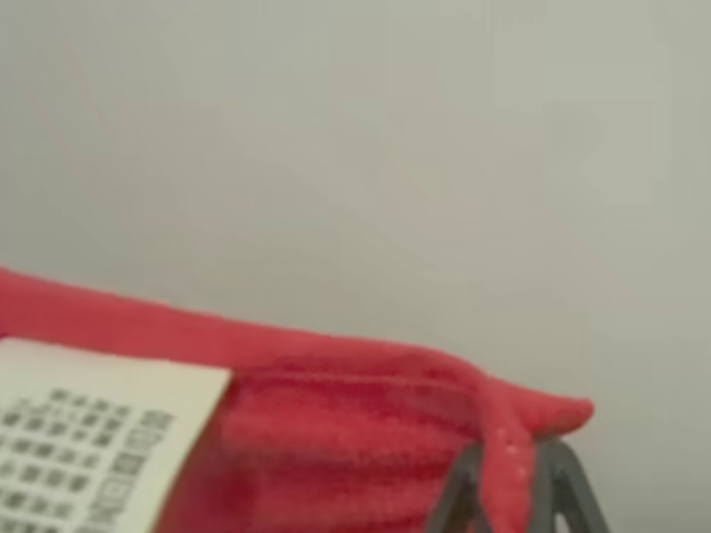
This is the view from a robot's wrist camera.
camera-to-pixel x=612, y=332 distance ... 39.2 centimetres
pixel x=512, y=203 z-depth ... 38.2 centimetres
pixel x=302, y=41 depth ... 38.1 centimetres
lens-to-pixel x=710, y=475 distance ... 40.7 centimetres
which nearer pixel x=173, y=71 vs pixel x=656, y=56 ... pixel x=656, y=56
